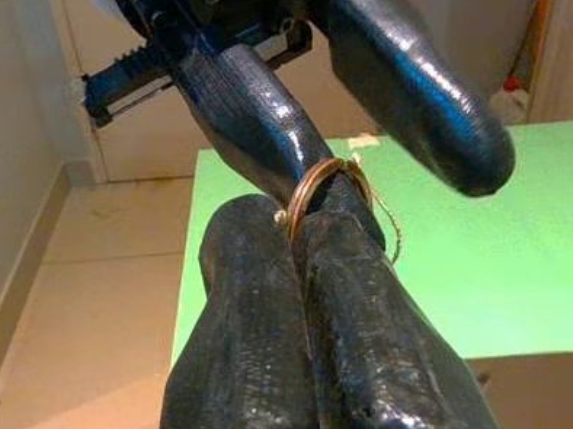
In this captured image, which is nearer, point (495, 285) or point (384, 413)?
point (384, 413)

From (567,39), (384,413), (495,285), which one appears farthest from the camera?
(567,39)

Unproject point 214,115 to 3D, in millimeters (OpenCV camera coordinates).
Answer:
(-17, -23, 136)

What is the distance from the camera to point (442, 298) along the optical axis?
606mm

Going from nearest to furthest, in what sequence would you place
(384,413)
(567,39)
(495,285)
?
(384,413)
(495,285)
(567,39)

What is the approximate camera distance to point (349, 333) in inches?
2.55

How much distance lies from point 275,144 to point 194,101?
0.109ft

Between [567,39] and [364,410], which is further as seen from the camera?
[567,39]

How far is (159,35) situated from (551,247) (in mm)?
618

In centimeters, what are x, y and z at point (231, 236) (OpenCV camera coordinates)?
(-0.8, 0.3, 8.4)

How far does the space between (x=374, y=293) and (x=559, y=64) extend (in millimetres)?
1263

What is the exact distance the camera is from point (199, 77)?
137 mm

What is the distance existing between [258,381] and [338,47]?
119 mm

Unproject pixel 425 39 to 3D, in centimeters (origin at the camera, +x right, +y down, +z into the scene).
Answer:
(3.2, -4.1, 13.7)

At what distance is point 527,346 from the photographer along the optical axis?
0.56 m

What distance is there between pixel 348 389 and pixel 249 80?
8.5 centimetres

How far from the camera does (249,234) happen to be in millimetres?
83

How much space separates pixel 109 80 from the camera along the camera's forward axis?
0.585 ft

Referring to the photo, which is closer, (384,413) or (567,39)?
(384,413)

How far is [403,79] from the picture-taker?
13.1cm

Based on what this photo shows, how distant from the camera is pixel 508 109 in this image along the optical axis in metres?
1.40

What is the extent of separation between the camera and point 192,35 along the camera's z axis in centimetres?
14.4

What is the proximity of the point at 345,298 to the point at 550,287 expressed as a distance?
61.0 cm
